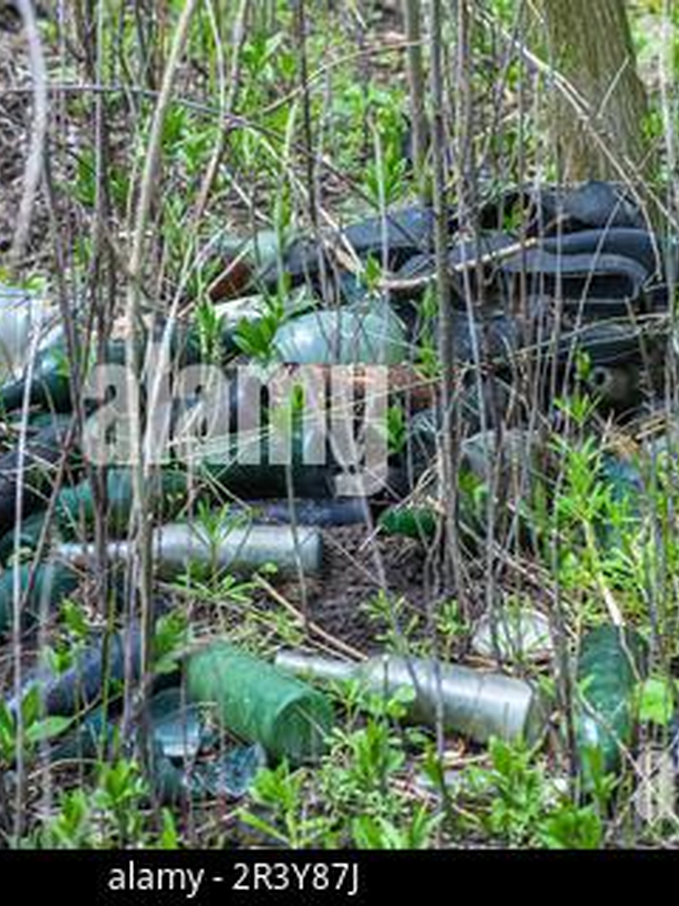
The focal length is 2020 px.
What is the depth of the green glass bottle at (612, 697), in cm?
307.4
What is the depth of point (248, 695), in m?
3.113
